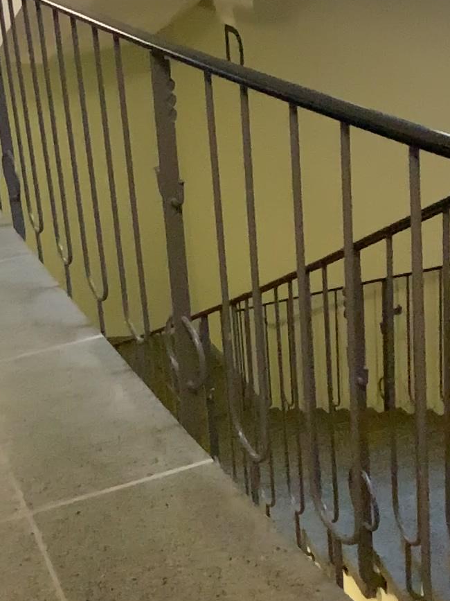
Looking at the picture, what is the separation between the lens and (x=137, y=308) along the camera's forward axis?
9.04ft

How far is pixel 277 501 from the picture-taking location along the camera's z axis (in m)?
3.69

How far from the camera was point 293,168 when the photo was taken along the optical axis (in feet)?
6.50

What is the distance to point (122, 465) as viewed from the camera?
8.14 feet

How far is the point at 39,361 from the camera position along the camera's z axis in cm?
292

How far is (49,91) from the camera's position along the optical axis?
2977mm

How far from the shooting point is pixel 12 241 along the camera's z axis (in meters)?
3.63

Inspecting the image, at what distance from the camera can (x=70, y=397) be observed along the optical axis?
2.75m
